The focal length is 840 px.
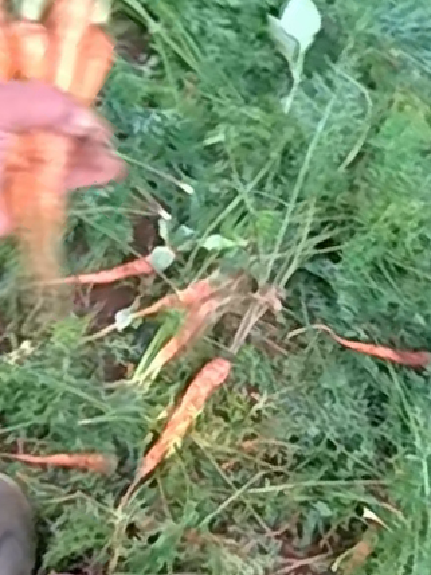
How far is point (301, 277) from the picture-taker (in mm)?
835

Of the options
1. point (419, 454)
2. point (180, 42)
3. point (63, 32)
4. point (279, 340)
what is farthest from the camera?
point (180, 42)

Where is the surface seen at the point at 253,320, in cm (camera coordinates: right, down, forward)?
(3.6, 3.2, 80.7)

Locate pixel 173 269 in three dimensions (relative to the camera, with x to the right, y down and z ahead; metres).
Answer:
(-0.041, -0.018, 0.840)

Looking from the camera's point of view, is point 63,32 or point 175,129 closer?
point 63,32

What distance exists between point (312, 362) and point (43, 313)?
0.876ft

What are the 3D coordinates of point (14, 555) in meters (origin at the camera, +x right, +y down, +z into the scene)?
(-0.176, 0.235, 0.738)

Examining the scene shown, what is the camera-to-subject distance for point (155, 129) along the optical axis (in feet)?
2.847

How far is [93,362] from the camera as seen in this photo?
2.666ft

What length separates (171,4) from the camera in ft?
2.970

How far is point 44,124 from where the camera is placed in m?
0.428

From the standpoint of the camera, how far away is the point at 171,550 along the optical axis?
757 millimetres

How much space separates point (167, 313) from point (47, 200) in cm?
34.7

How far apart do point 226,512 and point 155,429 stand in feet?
0.337

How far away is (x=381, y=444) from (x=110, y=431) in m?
0.251

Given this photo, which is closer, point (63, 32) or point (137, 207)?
point (63, 32)

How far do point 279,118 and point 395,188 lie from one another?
0.157 m

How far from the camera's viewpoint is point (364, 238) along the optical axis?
0.770 m

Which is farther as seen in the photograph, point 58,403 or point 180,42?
point 180,42

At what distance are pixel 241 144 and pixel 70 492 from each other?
0.378m

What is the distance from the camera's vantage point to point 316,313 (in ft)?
2.686

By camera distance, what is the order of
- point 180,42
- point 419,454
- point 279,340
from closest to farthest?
point 419,454 < point 279,340 < point 180,42

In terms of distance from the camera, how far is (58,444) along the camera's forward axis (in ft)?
2.609
